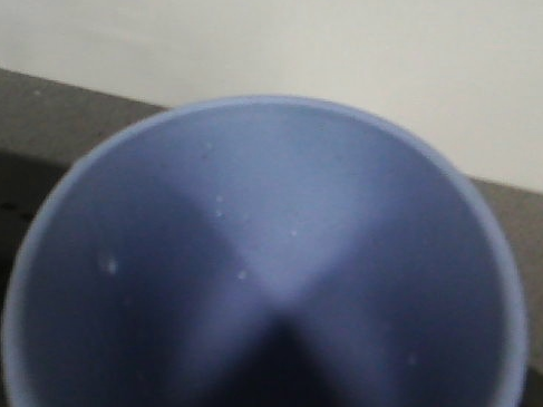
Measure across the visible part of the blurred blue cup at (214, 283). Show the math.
Actual size ≈ 8.2 cm
Opposite edges: (9, 283), (521, 283)
Size in pixels = 521 − 9 = 512 px
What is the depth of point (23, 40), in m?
0.413
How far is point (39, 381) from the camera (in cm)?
7.8
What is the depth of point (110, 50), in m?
0.411
